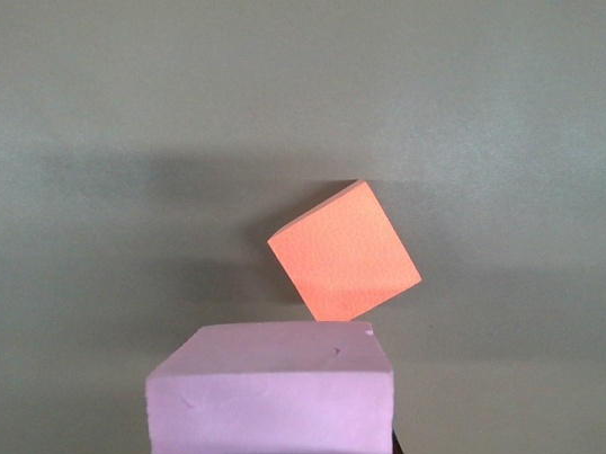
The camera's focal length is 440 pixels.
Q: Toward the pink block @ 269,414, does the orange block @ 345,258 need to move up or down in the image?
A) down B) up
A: A
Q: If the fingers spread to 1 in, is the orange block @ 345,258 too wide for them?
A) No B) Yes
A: B
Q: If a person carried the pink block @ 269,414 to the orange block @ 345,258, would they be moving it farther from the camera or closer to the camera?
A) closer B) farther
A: B
